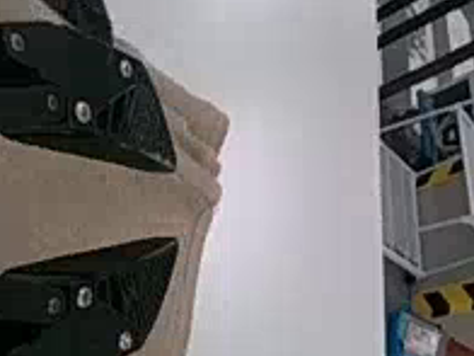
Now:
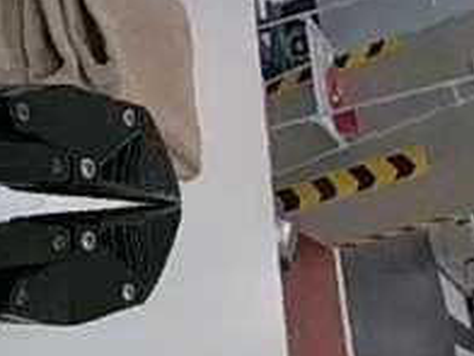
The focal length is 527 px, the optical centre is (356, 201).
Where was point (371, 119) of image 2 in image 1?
out of view
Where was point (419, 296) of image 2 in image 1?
out of view
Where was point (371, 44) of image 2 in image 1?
out of view
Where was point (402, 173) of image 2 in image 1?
out of view
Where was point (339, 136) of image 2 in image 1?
out of view
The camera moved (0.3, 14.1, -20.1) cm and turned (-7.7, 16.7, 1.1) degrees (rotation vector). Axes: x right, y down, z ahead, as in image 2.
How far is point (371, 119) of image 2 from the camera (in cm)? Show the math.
In image 1: out of view, so can't triangulate
Estimated depth: about 245.5 cm
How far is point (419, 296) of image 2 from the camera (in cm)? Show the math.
In image 1: out of view, so can't triangulate
Estimated depth: about 540.0 cm
